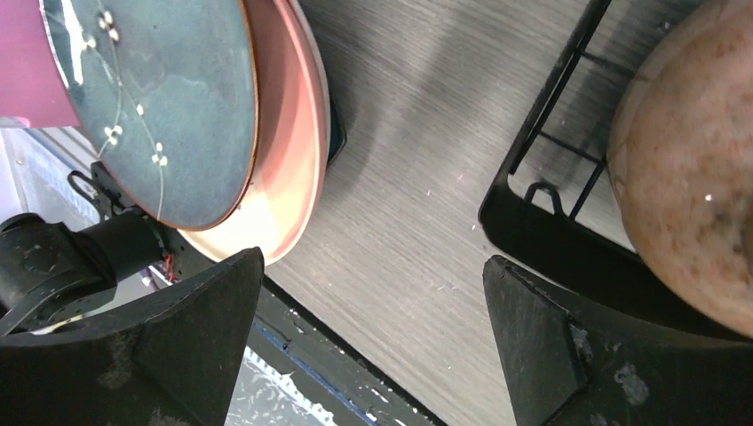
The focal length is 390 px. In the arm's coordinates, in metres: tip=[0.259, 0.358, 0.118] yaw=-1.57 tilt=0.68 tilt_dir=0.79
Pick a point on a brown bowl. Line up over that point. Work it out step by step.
Brown bowl: pixel (693, 177)
Where the gripper would land: (457, 183)
Error right in the image ≈ 0.093 m
Error up in the image ≈ 0.043 m
Image right, in the arm's axes = (cos(yaw), sin(yaw)) = (cos(-1.57), sin(-1.57)) = (0.001, -1.000)
Image up, in the arm's axes = (-sin(yaw), cos(yaw)) = (1.000, 0.001)
Move = error right × image right + error up × image up = 0.093 × (0.001, -1.000) + 0.043 × (1.000, 0.001) = (0.043, -0.093) m
Target = tip + move = (0.259, 0.358) + (0.043, -0.093) = (0.302, 0.265) m
Distance to move = √(0.043² + (-0.093)²) = 0.102 m
Already lined up (within 0.02 m)? 0.102 ≥ 0.02, so no
